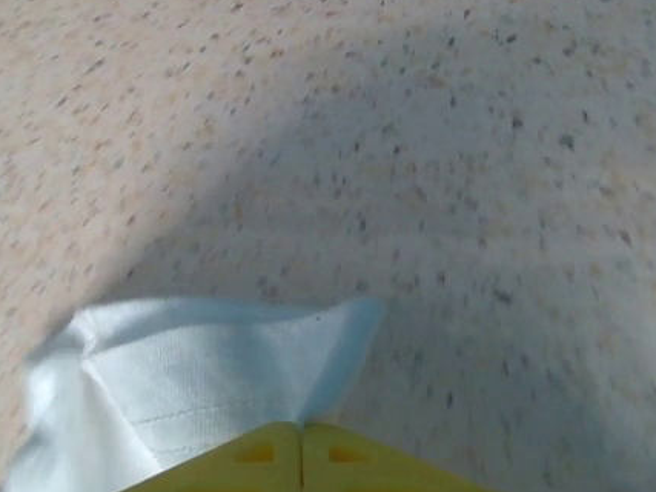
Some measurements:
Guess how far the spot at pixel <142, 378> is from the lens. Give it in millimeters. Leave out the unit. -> 184
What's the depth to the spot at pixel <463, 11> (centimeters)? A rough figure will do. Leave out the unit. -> 18
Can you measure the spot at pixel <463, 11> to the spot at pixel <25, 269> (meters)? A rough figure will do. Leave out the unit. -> 0.18
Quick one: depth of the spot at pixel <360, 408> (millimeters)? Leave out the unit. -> 179
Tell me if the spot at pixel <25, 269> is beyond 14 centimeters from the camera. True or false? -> true
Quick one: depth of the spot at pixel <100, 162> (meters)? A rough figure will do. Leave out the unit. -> 0.21
